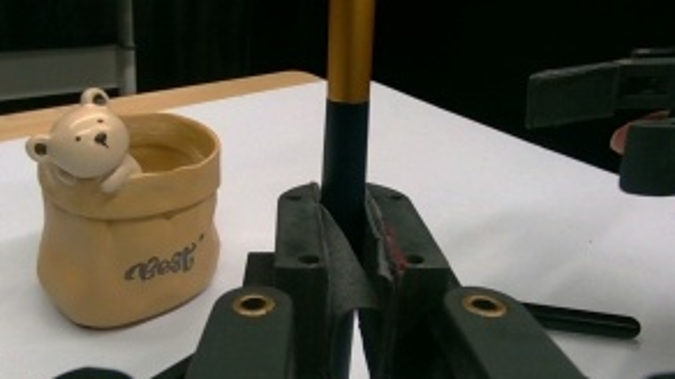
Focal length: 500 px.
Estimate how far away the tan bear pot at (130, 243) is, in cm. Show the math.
True size ≈ 7.2 cm
Opposite edges: (45, 220), (213, 220)
Size in the image = 213 - 45 = 168 px
Distance = focal length × true size / size in the image = 500 × 7.2 / 168 = 21.4 cm
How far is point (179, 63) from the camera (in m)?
2.198
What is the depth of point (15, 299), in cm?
23.7
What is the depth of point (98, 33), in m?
1.638
